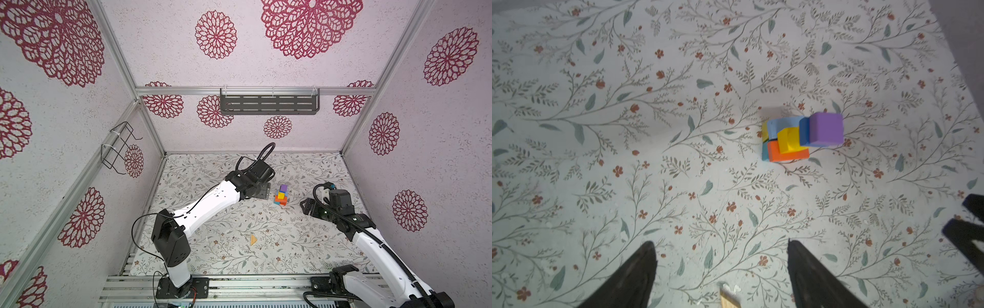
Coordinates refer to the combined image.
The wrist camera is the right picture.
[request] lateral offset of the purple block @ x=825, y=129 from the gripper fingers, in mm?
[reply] Right: 108 mm
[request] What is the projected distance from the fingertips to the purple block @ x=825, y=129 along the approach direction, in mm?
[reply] 107 mm
